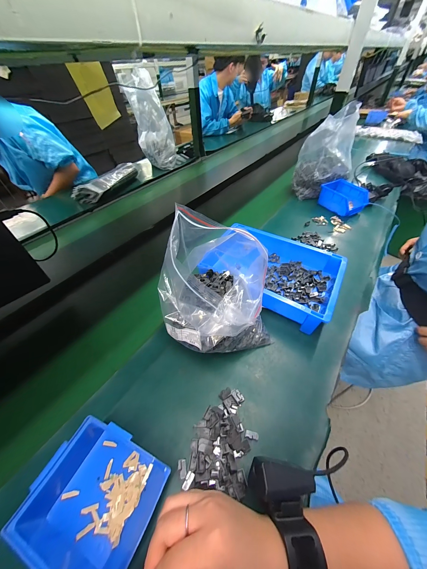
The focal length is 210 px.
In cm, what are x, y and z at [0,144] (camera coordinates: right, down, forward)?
(-96.5, -63.5, 93.4)

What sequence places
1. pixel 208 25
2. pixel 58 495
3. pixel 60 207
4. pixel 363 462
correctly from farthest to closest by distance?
1. pixel 60 207
2. pixel 363 462
3. pixel 58 495
4. pixel 208 25

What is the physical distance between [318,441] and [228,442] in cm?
13.7

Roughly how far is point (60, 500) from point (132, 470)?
9.4cm

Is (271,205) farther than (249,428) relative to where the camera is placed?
Yes

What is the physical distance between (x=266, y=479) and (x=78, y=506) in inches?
10.09

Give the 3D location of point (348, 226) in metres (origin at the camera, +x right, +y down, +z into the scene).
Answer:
(0.463, -0.199, 0.708)

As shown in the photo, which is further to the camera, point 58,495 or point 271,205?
point 271,205

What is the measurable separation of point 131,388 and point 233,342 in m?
0.205

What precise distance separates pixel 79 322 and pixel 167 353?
1.129 ft

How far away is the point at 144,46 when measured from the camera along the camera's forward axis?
8.11 inches

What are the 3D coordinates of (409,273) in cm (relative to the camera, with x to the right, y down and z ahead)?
(52.1, -2.9, 54.9)

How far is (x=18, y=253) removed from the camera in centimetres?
47.4

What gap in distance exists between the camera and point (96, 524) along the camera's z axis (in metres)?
0.261

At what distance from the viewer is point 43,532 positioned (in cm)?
25.6

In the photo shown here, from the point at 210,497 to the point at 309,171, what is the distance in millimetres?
978

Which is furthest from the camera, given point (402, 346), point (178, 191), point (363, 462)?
point (178, 191)

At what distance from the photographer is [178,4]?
0.218 meters

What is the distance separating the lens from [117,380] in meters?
0.385

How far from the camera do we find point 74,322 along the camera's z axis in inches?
22.93

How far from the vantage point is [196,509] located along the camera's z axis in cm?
19.0

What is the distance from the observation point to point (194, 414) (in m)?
0.341

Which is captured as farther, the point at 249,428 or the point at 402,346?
the point at 402,346
